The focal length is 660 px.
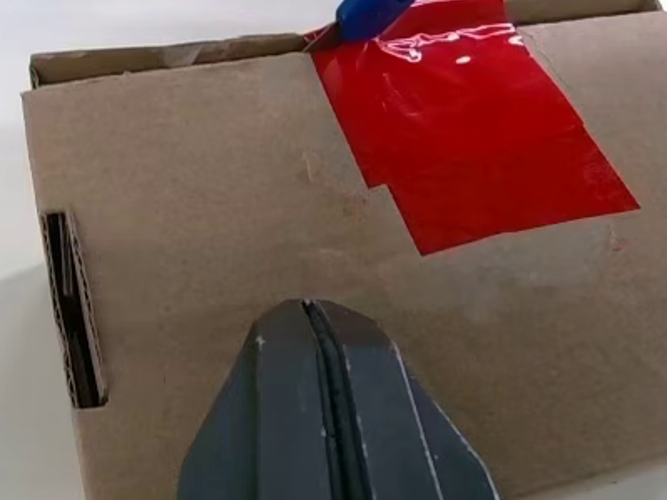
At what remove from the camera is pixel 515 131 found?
0.131 meters

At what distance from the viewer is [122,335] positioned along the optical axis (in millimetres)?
98

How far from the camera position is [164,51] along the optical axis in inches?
5.01

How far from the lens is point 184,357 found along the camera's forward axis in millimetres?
98

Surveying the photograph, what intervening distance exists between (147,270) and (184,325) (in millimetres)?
11

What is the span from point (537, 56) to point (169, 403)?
0.103m

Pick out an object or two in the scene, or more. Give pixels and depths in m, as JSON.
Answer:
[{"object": "red tape", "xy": [472, 119], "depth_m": 0.131}]

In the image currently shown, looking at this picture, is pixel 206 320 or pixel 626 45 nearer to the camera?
pixel 206 320

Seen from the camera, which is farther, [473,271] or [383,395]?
[473,271]

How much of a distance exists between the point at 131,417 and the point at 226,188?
0.043 metres

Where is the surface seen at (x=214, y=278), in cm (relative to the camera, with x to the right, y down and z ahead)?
(-1.9, 0.5, 10.5)

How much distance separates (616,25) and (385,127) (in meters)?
0.063

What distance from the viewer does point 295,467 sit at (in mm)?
59

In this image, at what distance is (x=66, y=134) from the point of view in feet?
0.377

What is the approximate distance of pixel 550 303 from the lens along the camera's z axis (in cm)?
11.2

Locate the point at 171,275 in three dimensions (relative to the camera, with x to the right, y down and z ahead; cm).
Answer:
(-2.6, 0.4, 10.4)

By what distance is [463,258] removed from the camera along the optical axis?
0.115 metres

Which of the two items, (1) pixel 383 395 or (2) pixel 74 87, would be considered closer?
(1) pixel 383 395
